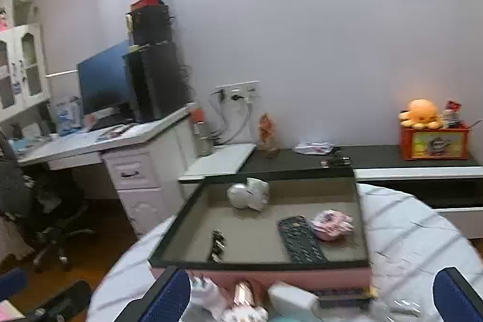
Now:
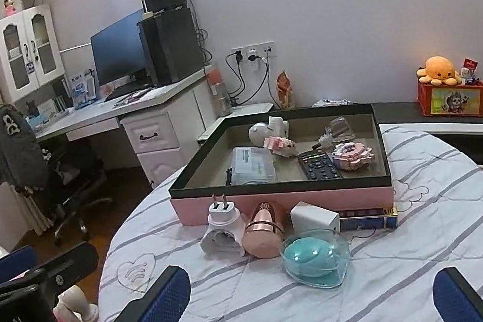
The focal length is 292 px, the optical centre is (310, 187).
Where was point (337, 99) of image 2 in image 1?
[319, 141]
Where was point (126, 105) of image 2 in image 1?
[108, 141]
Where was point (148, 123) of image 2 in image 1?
[130, 161]
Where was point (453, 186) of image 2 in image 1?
[433, 258]
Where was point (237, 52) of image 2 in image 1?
[221, 91]
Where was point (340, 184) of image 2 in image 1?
[318, 266]
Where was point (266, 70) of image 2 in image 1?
[249, 110]
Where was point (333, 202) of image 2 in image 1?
[312, 282]
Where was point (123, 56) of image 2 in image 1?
[108, 87]
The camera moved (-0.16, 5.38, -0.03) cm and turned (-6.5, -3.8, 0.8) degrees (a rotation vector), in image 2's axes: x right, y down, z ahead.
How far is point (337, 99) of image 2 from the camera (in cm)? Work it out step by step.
In image 1: (319, 141)
Lens distortion: small
With the camera's turn undone = (319, 141) rotated by (6.5, 3.8, -0.8) degrees = (338, 106)
Parallax in y = 106 - 99 = 7 px, too small to triangulate
Estimated depth ≈ 153.3 cm
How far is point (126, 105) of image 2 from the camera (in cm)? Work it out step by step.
In image 1: (108, 141)
Lens distortion: too large to triangulate
Estimated depth ≈ 112.2 cm
